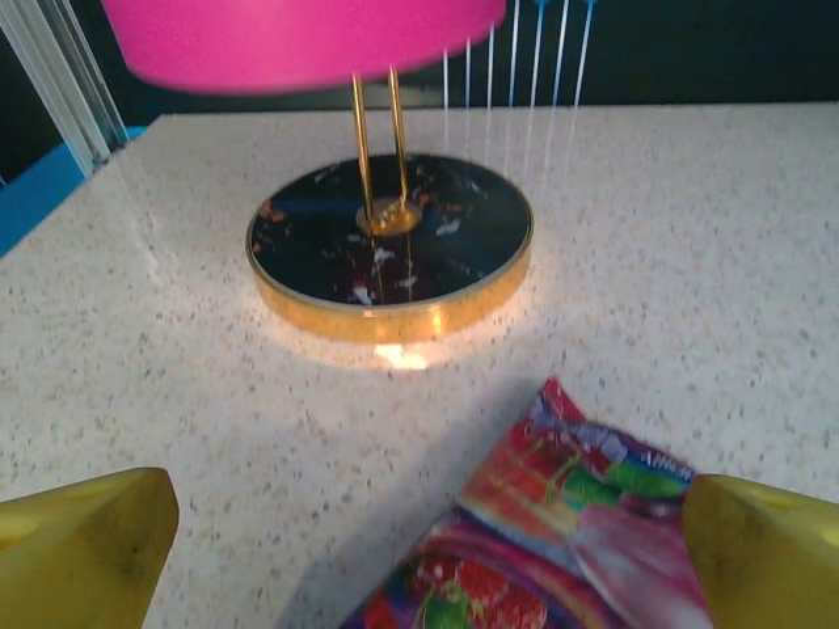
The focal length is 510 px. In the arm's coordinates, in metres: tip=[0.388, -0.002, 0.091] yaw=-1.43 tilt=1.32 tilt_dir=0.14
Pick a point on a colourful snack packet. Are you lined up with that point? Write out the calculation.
Colourful snack packet: pixel (551, 524)
Where the gripper would land if it went straight down: (432, 603)
Offset right in the picture ≈ 0.032 m
Offset up in the picture ≈ 0.019 m
Picture right, in the arm's axes = (cos(yaw), sin(yaw)) = (cos(-1.43), sin(-1.43)) = (0.140, -0.990)
Picture up, in the arm's axes = (-sin(yaw), cos(yaw)) = (0.990, 0.140)
Move = offset right * picture right + offset up * picture up = 0.032 * (0.140, -0.990) + 0.019 * (0.990, 0.140) = (0.023, -0.029) m
New position = tip + move = (0.388, -0.002) + (0.023, -0.029) = (0.411, -0.031) m
Length of the move = sqrt(0.023^2 + (-0.029)^2) = 0.037 m
Lined up (within 0.02 m)? 0.037 >= 0.02, so no
